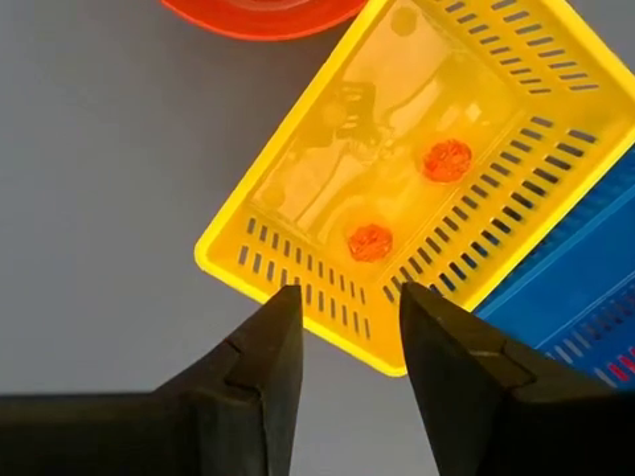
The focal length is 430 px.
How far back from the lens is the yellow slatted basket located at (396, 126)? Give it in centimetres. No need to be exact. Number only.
21
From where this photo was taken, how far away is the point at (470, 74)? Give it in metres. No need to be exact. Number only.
0.20
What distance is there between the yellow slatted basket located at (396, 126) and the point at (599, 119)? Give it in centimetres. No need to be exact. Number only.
8
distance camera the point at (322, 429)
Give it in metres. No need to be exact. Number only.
0.28
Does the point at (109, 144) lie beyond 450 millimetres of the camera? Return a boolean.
False
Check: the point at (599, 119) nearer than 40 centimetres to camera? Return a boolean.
True
